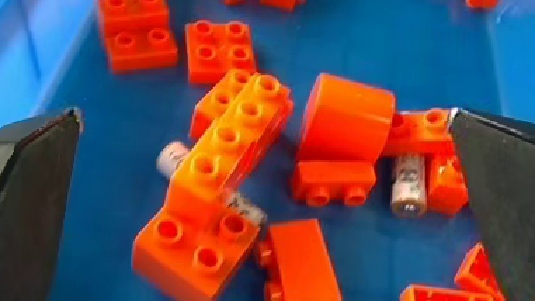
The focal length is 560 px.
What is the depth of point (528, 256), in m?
0.08
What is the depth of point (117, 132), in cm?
22.2
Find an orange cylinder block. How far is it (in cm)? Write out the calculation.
Pixel: (347, 120)
Edges: (303, 114), (386, 136)
Size in the image = √((386 − 303)² + (136 − 114)²) = 86 px
Physical size ≈ 3.2 cm
Depth = focal length × physical size ÷ size in the image = 560 × 3.2 ÷ 86 = 20.8 cm
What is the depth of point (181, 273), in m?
0.17
